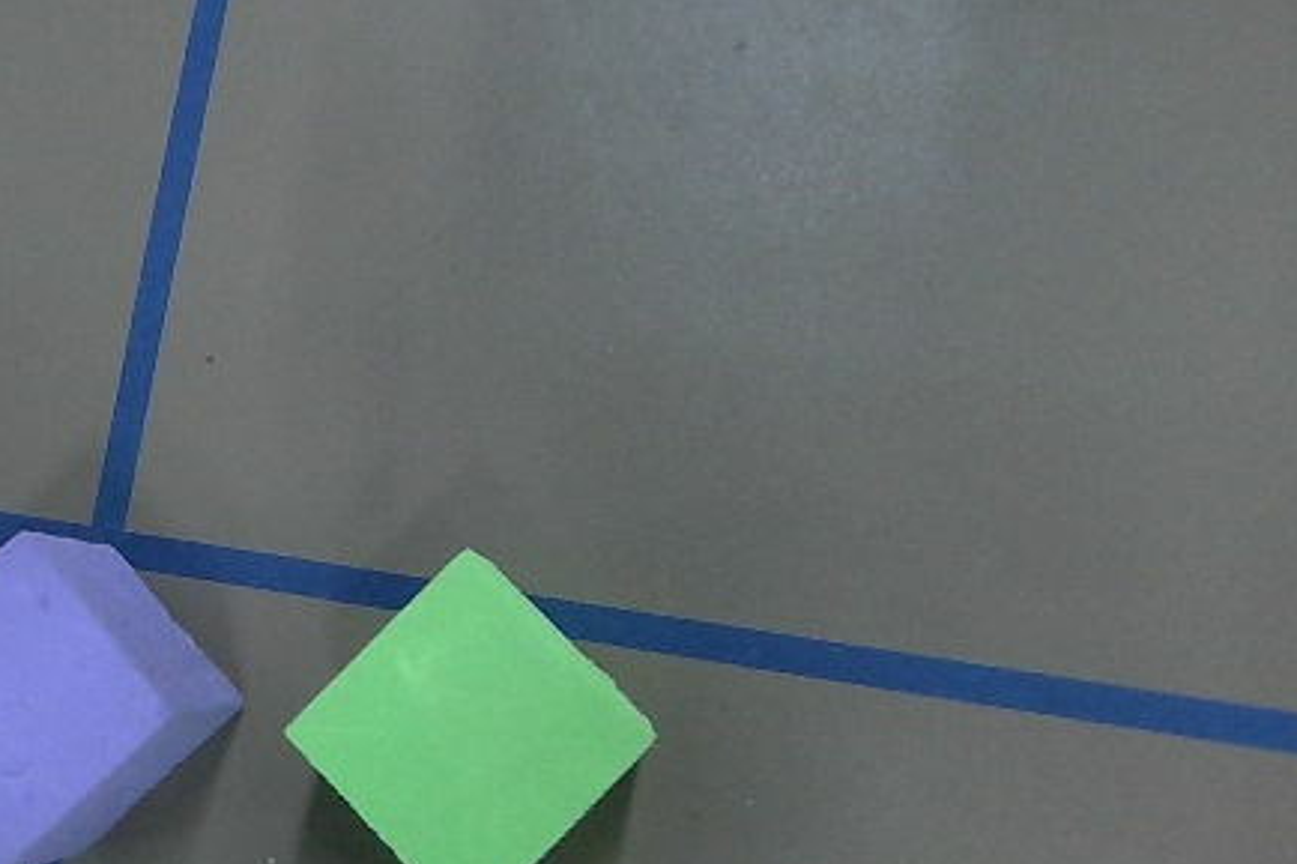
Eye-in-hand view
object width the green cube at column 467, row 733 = 6.0 cm
